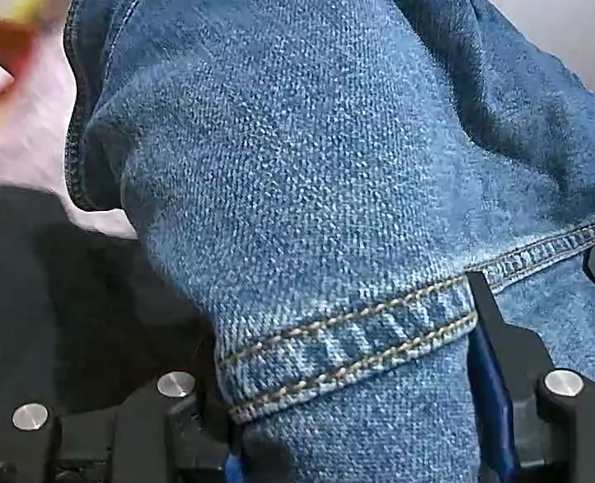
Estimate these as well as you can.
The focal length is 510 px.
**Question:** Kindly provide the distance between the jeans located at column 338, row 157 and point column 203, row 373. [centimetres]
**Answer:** I'd say 4.9 cm.

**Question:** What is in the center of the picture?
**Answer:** Blue denim fabric

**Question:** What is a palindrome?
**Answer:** A palindrome is a word or phrase that reads the same forwards and backwards.

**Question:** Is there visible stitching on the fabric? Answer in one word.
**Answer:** Yes

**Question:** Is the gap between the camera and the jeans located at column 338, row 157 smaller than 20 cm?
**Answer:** Yes.

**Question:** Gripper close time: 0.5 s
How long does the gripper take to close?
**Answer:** The gripper takes 0.5 s to close.

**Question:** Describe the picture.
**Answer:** A black robotic gripper is positioned around a piece of blue denim clothing with tan stitching, with pink and dark areas behind it.

